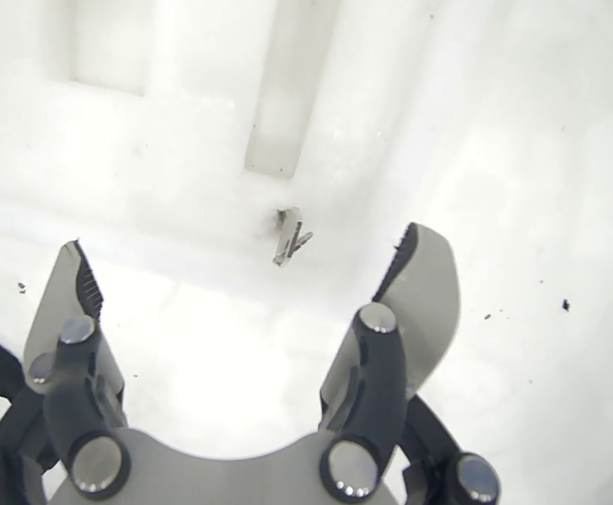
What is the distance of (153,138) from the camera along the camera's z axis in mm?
144

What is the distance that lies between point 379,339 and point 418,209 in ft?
0.416

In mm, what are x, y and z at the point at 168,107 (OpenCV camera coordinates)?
(-61, -64, 139)

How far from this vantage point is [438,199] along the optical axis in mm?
193

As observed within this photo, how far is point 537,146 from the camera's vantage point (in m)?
0.183

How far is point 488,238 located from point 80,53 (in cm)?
22.7

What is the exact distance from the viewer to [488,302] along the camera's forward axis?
8.81 inches

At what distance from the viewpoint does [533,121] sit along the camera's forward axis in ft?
0.581

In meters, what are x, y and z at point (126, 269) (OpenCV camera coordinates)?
(-0.119, 0.012, 0.207)

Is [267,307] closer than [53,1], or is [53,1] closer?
[53,1]

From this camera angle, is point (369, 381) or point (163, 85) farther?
point (163, 85)

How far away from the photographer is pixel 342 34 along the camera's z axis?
0.427 ft

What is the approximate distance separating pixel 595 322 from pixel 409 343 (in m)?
0.210

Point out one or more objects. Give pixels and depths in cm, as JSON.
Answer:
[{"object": "small silver metal key", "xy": [291, 236], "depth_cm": 15.8}]

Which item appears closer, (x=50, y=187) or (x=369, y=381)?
(x=369, y=381)

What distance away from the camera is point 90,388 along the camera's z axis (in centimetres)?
6.9

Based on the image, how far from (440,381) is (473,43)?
204mm

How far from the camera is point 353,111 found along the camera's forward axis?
0.142 metres
